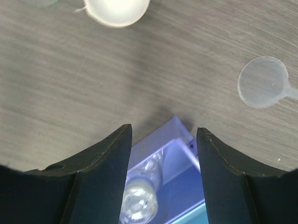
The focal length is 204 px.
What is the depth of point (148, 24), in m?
0.226
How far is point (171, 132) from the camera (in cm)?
20.7
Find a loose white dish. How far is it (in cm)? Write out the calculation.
Location: (116, 1)
Edges: (84, 5), (148, 5)
Size in the image = 148 - 84 = 64 px
True size: about 6.3 cm
Depth = focal length * true size / size in the image = 204 * 6.3 / 64 = 20.1 cm
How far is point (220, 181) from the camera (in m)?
0.086
